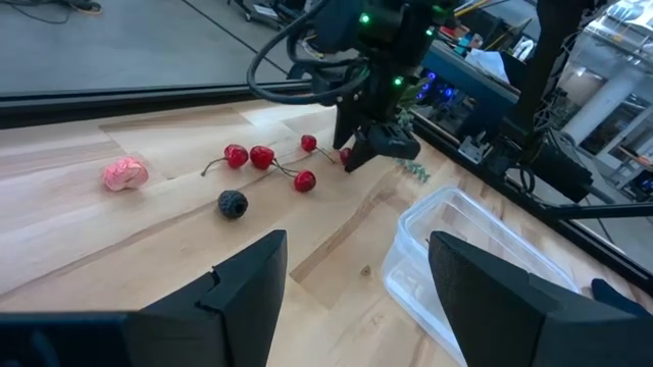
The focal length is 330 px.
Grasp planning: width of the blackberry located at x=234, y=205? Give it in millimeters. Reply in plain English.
The blackberry located at x=234, y=205 has a width of 26 mm.
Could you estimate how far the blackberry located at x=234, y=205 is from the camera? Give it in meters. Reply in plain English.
From where the picture was taken, the blackberry located at x=234, y=205 is about 0.276 m away.
